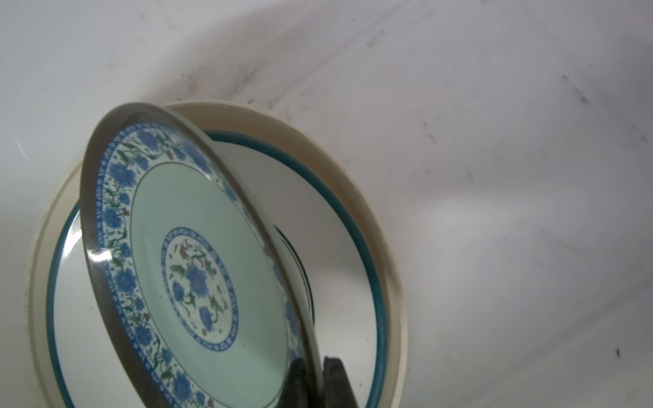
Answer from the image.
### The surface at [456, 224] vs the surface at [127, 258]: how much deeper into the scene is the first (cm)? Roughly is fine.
~2cm

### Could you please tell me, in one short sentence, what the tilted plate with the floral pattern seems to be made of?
It seems to be made of glazed ceramic or a similar glossy material.

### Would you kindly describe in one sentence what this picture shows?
A dark gripper at the bottom edge is by a tilted pale green plate with a blue floral border, above a white plate with a teal ring and a cream rim on a scuffed white surface.

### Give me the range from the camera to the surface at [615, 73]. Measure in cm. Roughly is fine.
~16cm

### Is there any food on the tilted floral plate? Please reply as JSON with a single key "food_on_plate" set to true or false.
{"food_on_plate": false}

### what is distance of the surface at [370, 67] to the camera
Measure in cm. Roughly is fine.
~18cm

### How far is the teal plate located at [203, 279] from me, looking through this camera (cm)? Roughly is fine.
~13cm

